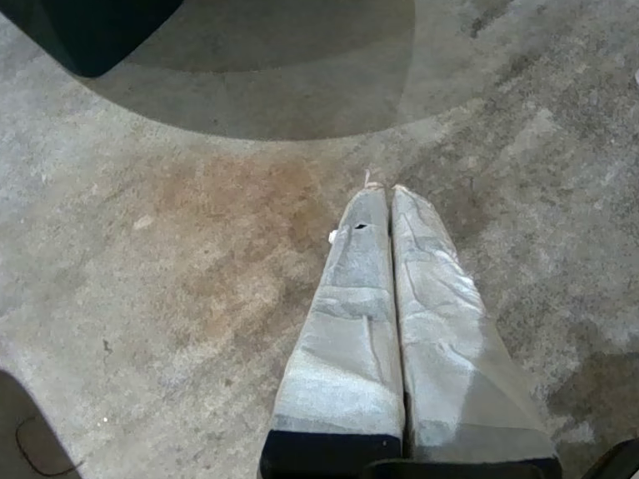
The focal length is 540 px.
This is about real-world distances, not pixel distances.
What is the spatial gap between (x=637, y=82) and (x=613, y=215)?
22.1cm

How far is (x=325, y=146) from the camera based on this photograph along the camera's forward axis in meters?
0.76

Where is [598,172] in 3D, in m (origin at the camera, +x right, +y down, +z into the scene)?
(0.380, -0.091, 0.718)

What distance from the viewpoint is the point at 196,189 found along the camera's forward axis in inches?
29.61

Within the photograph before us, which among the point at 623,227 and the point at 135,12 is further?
the point at 135,12

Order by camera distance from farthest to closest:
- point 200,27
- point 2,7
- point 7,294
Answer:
point 200,27 > point 7,294 > point 2,7

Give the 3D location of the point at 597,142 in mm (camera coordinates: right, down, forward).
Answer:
(388, -134, 734)

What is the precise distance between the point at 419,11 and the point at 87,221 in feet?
1.93

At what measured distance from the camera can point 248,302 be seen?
0.69 metres

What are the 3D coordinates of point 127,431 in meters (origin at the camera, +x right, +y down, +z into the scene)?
(-0.229, 0.228, 0.648)

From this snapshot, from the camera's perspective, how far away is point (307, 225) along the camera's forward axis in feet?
2.37

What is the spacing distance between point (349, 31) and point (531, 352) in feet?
1.77

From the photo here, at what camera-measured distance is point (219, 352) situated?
67.1 centimetres

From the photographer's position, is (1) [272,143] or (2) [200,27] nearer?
(1) [272,143]

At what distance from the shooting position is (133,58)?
0.84 meters

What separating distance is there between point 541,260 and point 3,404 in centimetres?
69.4

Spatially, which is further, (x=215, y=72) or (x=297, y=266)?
(x=215, y=72)

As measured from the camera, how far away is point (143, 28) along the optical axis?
32.67 inches

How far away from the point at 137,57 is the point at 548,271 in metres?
0.68

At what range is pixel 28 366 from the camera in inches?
26.99

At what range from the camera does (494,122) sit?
75.5 centimetres

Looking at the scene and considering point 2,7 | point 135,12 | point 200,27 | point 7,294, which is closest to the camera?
point 2,7

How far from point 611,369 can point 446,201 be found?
0.28 meters
